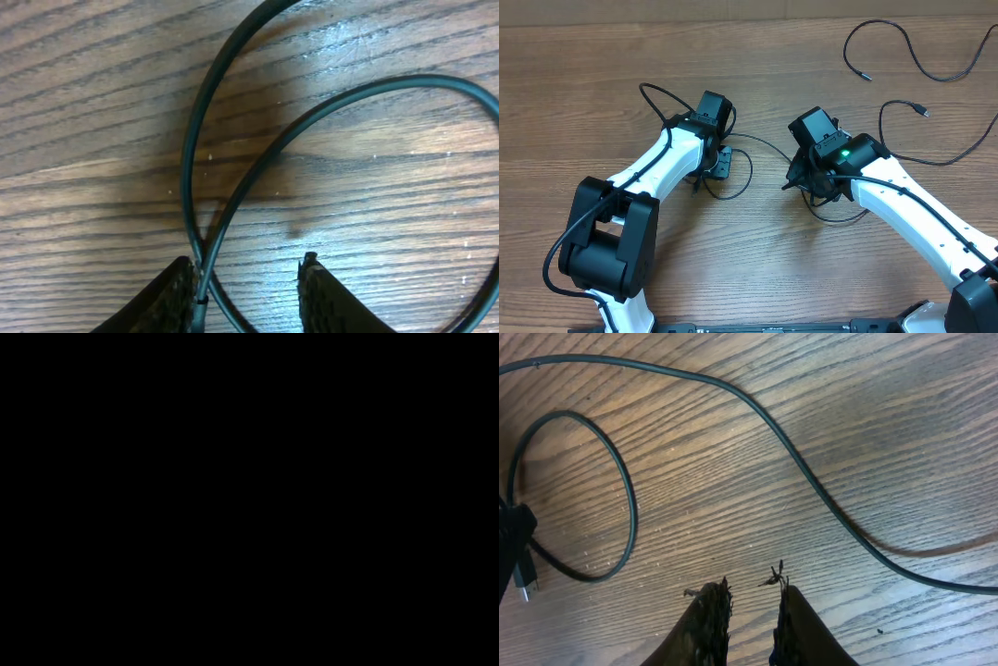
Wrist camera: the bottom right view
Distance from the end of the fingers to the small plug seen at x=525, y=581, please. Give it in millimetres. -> 241 millimetres
